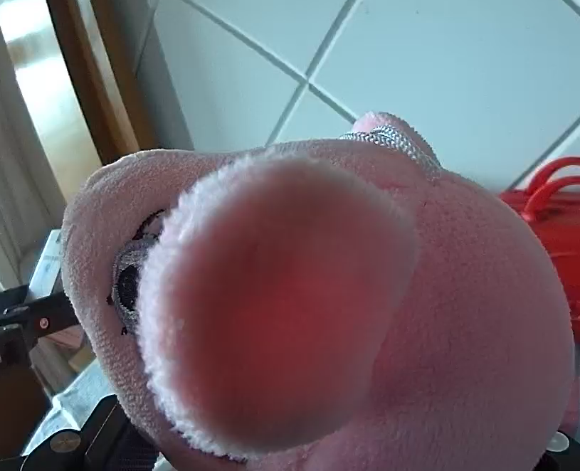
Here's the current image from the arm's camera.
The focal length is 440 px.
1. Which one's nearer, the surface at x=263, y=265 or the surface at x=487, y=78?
The surface at x=263, y=265.
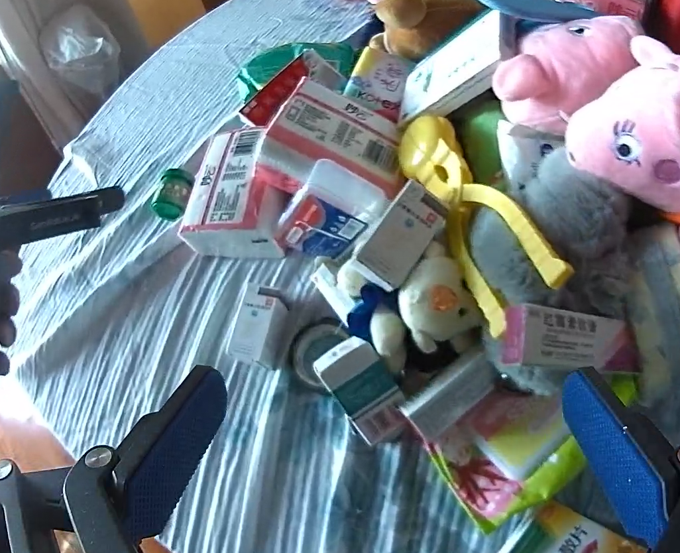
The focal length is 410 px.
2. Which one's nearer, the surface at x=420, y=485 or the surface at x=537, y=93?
The surface at x=537, y=93.
